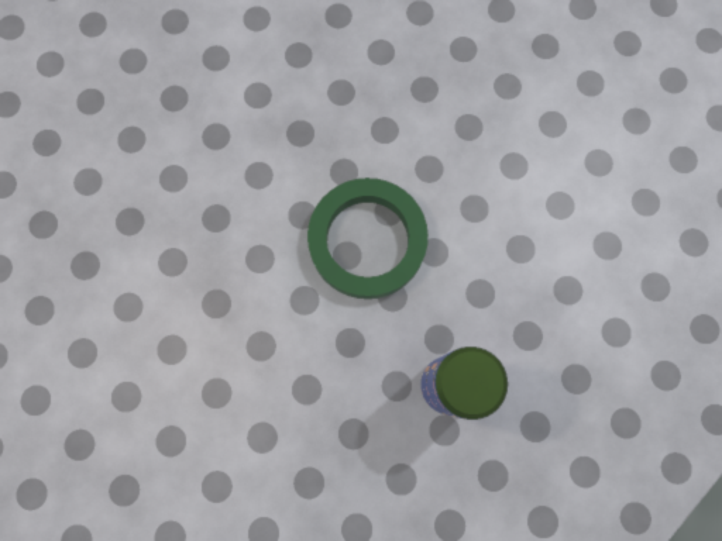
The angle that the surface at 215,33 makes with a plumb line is 90 degrees.
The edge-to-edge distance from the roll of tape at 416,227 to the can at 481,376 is 7.2cm.
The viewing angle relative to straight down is 10 degrees.
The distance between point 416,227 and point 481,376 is 18.0cm.
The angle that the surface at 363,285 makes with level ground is 0 degrees.
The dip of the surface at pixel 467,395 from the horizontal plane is 0 degrees.
